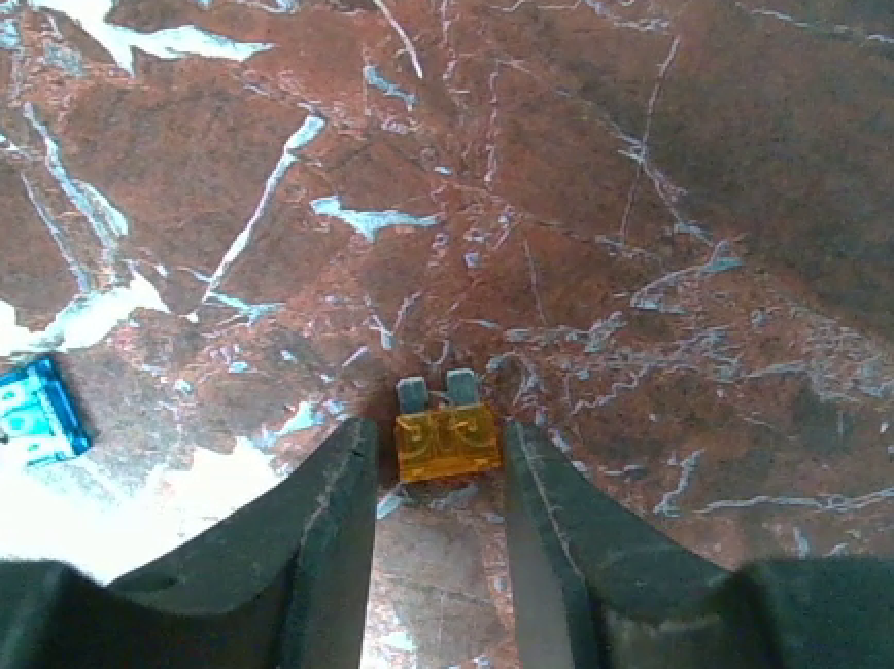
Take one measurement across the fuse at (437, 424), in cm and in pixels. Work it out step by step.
Real size ≈ 1.8 cm
Endpoints: (395, 431), (493, 417)
Size in the image = √((493 − 395)² + (431 − 417)²) = 99 px
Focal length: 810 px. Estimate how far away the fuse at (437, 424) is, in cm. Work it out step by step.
Distance from the camera = focal length × real size / size in the image = 810 × 1.8 / 99 = 14.7 cm
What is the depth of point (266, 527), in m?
0.09
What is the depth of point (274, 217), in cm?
14.5
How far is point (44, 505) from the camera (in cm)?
15.4
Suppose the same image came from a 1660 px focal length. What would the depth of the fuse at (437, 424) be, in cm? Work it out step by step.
Distance from the camera = focal length × real size / size in the image = 1660 × 1.8 / 99 = 30.2 cm
